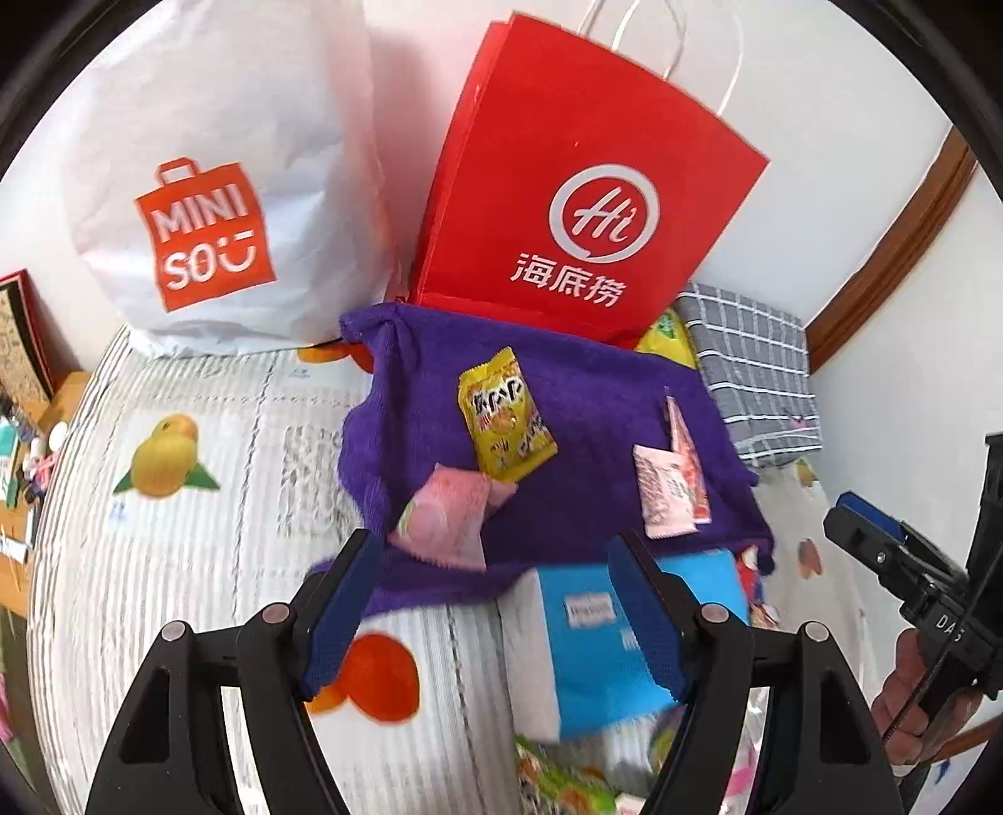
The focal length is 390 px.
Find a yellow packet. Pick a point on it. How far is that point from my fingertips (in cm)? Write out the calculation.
Where the fingertips would meet: pixel (493, 536), depth ~ 13.1 cm
Yellow packet: pixel (505, 417), depth ~ 24.1 cm
Ahead = object depth - fingertip depth = 24.1 - 13.1 = 11.0 cm
Right of the fingertips ~ 0.7 cm
Down from the fingertips ~ -4.6 cm
Distance = sqrt(ahead**2 + right**2 + down**2) = sqrt(11.0**2 + 0.7**2 + (-4.6)**2) = 11.9 cm
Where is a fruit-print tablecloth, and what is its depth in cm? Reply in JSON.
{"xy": [189, 502], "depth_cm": 17.8}
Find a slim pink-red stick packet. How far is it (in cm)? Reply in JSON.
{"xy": [687, 458], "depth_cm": 30.9}
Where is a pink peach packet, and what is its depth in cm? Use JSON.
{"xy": [446, 515], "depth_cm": 20.3}
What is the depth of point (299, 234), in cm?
18.0
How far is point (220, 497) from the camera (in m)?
0.19
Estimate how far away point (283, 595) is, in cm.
17.2
